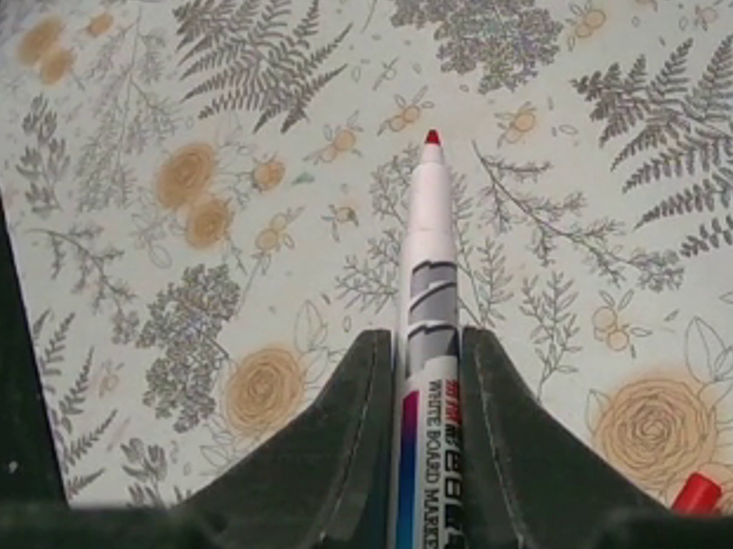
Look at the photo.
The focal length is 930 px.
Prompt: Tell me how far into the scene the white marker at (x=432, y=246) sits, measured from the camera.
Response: 15.6 cm, roughly.

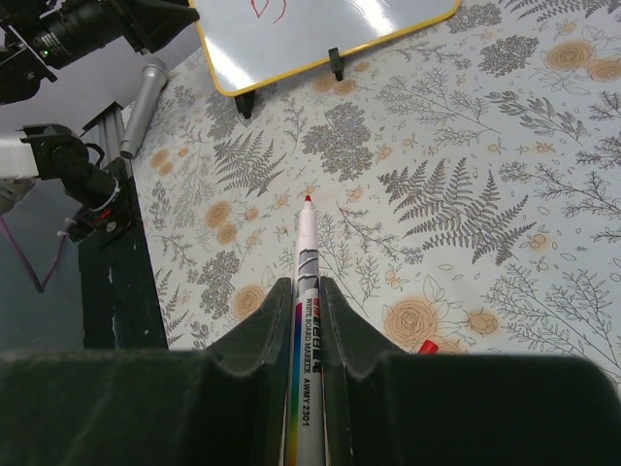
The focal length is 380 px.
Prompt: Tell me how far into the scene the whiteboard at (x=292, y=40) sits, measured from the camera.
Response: 51.9 cm, roughly.

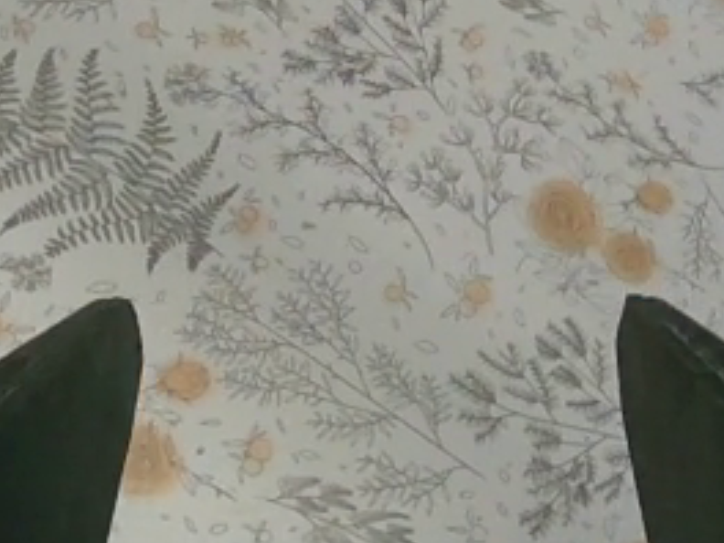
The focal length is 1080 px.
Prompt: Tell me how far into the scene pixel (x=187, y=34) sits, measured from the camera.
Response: 53.0 cm, roughly.

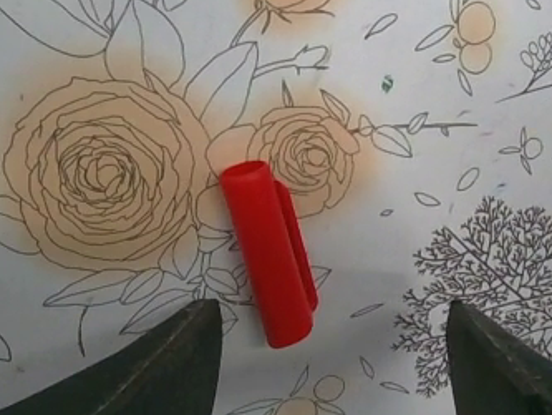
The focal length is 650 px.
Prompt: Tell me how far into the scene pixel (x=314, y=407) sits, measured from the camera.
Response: 16.8 cm, roughly.

